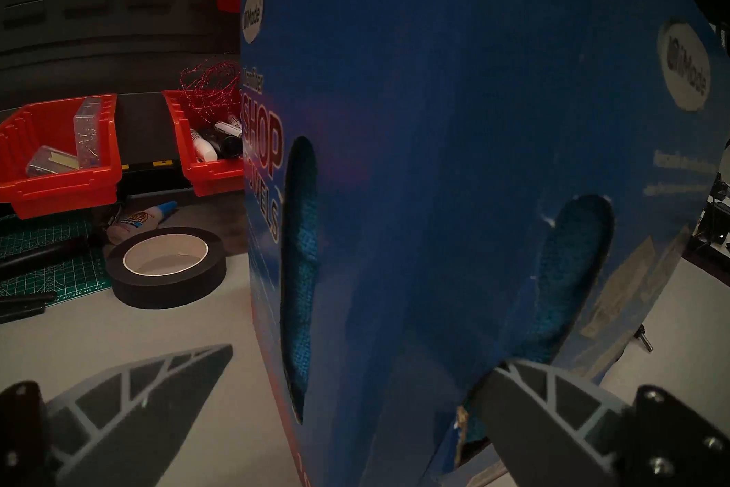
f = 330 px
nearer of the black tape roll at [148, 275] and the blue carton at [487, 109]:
blue carton
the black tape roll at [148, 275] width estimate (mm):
103
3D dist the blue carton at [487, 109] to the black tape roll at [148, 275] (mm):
304
